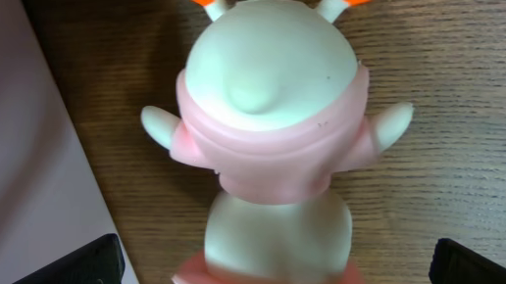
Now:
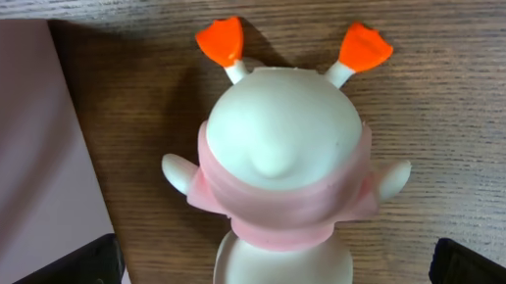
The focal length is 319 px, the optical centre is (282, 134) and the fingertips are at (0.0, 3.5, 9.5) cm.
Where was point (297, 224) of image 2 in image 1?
[288, 171]
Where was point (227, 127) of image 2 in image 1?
[205, 65]
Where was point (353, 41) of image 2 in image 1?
out of view
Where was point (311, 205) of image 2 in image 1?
[301, 147]
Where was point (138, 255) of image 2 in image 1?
[131, 222]
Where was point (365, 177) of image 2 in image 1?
[362, 120]
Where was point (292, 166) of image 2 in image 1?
[276, 101]
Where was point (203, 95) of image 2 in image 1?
[186, 45]
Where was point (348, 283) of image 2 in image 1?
[347, 241]
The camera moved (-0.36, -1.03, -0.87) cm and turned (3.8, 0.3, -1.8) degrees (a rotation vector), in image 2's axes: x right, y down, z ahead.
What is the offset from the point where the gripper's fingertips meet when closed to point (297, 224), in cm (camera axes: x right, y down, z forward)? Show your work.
In image 1: (288, 171)
Lens distortion: small
Corrected for the turn = (288, 171) rotated by (-3.8, -0.3, 1.8) degrees = (285, 193)
Disparity in y = 193 - 224 = -31 px
Pixels from centre = 193 - 134 = 59 px
Depth = (focal length * move down - pixels from centre * move ahead) / disparity = (319 * (-1.03) - 59 * (-0.87)) / (-31) = (-328.57 - (-51.33)) / (-31) = -277.24 / (-31) = 8.9 cm
Right of the camera = (x - centre x) * depth / focal length = (297 - 282) * 8.9 / 319 = 0.4 cm
Down from the camera = (y - centre y) * depth / focal length = (224 - 134) * 8.9 / 319 = 2.5 cm
From the fingertips = (right, down, depth) - fingertips = (0.4, 2.5, 8.9) - (0.0, 3.5, 9.5) = (0.4, -1.0, -0.6) cm
Is that point where the fingertips would close? maybe
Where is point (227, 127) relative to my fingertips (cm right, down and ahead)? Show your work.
In image 1: (205, 65)
Lens distortion: small
Corrected for the turn = (205, 65) rotated by (-3.8, -0.3, 1.8) degrees = (206, 84)
Disparity in y = 84 - 127 = -43 px
Pixels from centre = 84 - 134 = -50 px
Depth = (focal length * move down - pixels from centre * move ahead) / disparity = (319 * (-1.03) - (-50) * (-0.87)) / (-43) = (-328.57 - 43.5) / (-43) = -372.07 / (-43) = 8.7 cm
Right of the camera = (x - centre x) * depth / focal length = (227 - 282) * 8.7 / 319 = -1.5 cm
Down from the camera = (y - centre y) * depth / focal length = (127 - 134) * 8.7 / 319 = -0.2 cm
From the fingertips = (right, down, depth) - fingertips = (-1.5, -0.2, 8.7) - (0.0, 3.5, 9.5) = (-1.5, -3.7, -0.8) cm
Is that point where the fingertips would close? no
